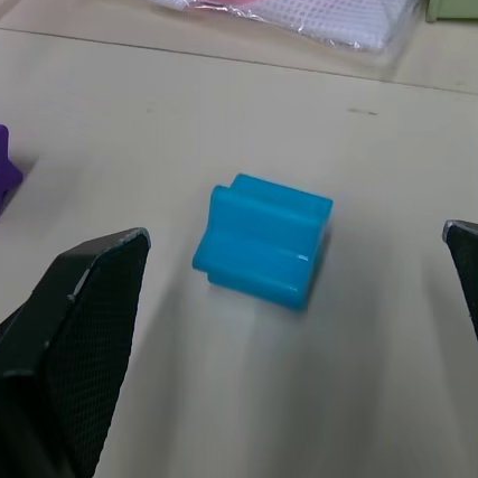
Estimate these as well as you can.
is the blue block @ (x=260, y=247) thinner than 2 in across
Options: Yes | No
Yes
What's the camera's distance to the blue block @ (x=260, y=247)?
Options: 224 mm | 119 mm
119 mm
